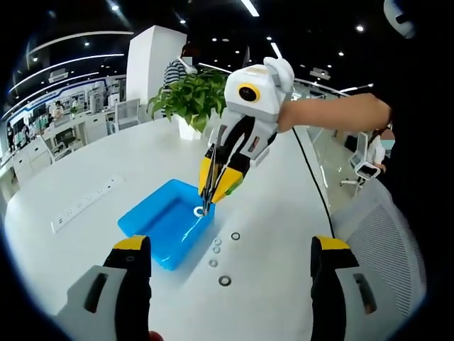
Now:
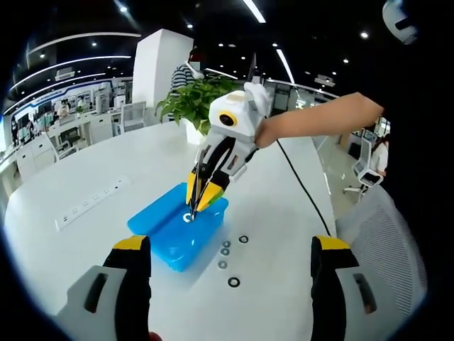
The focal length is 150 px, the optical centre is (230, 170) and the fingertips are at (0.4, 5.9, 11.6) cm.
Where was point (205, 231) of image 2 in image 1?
[196, 228]
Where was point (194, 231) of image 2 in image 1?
[185, 229]
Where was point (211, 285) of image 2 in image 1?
[202, 284]
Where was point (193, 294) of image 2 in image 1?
[185, 293]
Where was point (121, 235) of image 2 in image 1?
[115, 236]
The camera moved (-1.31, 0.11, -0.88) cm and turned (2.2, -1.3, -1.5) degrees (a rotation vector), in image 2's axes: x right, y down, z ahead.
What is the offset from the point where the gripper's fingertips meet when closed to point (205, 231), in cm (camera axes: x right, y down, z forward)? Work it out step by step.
Match in image 1: (196, 228)
Lens distortion: small
With the camera's turn undone = (196, 228) rotated by (-2.2, 1.3, 1.5) degrees = (197, 234)
Shift in x = 197 - 205 = -8 px, too small to triangulate
Estimated depth ≈ 23.1 cm
Right of the camera ≈ -4.1 cm
Down from the camera ≈ 9.9 cm
From the fingertips = (right, down, depth) - fingertips = (-4.1, 9.9, 23.1) - (0.4, 5.9, 11.6) = (-4.5, 4.0, 11.5) cm
Between the fingers? no
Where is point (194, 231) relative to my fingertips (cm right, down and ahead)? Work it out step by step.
Match in image 1: (185, 229)
Lens distortion: small
With the camera's turn undone = (185, 229) rotated by (-2.2, 1.3, 1.5) degrees = (186, 234)
Shift in x = 186 - 194 = -8 px, too small to triangulate
Estimated depth ≈ 27.1 cm
Right of the camera ≈ -6.9 cm
Down from the camera ≈ 12.0 cm
From the fingertips = (right, down, depth) - fingertips = (-6.9, 12.0, 27.1) - (0.4, 5.9, 11.6) = (-7.3, 6.1, 15.5) cm
Between the fingers? no
